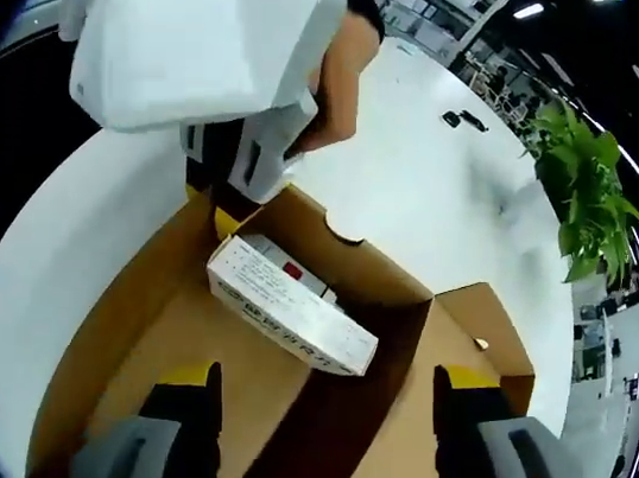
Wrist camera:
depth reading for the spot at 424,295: 15.0cm
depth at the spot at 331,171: 29.6cm
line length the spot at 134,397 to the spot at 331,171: 30.9cm
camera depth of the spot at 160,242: 11.5cm
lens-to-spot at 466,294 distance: 13.6cm
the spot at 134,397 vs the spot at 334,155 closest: the spot at 134,397
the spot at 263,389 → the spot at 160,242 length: 13.3cm
